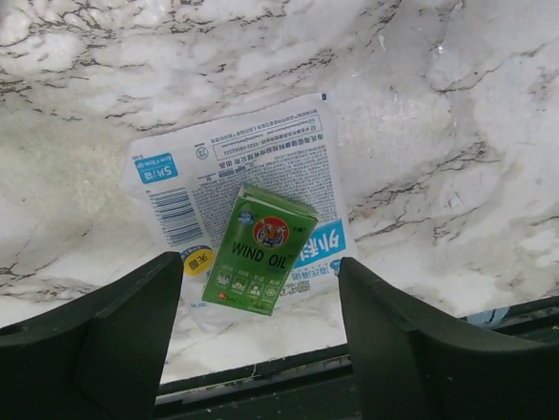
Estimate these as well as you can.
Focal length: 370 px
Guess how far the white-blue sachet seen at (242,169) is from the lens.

approx. 16.2 centimeters

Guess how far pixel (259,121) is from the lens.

approx. 15.6 centimeters

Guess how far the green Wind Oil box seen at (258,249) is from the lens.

approx. 16.1 centimeters

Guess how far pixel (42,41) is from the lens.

approx. 14.6 centimeters

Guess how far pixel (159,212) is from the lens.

approx. 16.3 centimeters

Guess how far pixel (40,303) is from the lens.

approx. 19.3 centimeters

